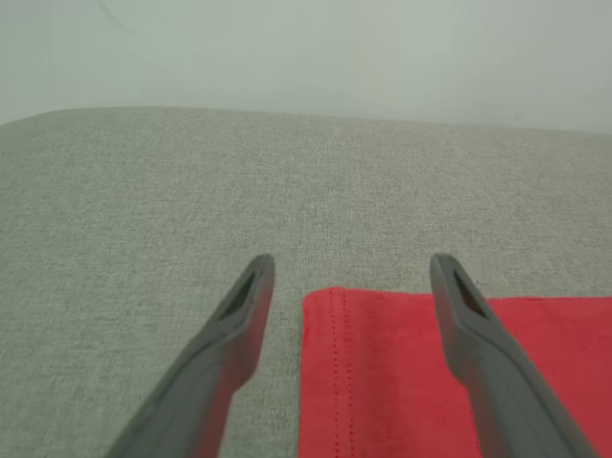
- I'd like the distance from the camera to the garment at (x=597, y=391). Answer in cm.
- Around 13.5 cm.
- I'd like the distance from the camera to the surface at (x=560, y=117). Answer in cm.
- Around 44.2 cm.
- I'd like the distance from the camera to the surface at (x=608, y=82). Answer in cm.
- Around 41.0 cm.
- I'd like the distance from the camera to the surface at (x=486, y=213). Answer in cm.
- Around 20.8 cm.
